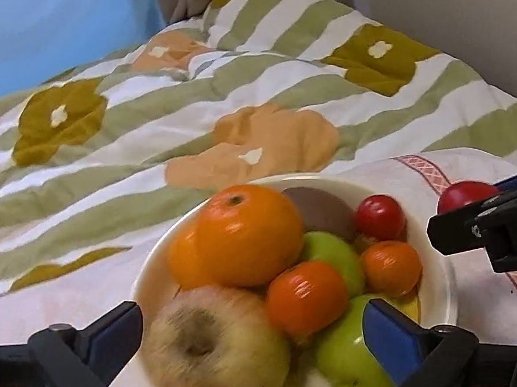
Input: what is distance of the cream bowl at (441, 272) to the camera
Output: about 23.7 cm
Input: Camera-to-small tomato at (380, 214) range?
Output: about 26.0 cm
Input: How far back from the lens is the yellow-red apple at (216, 359)?
Output: about 19.5 cm
Input: Wider than 6 cm? I mean the small tomato at (380, 214). (Y/N)
Output: N
Input: How far is the small mandarin at (307, 298) from me, looking through this camera?
Output: about 19.9 cm
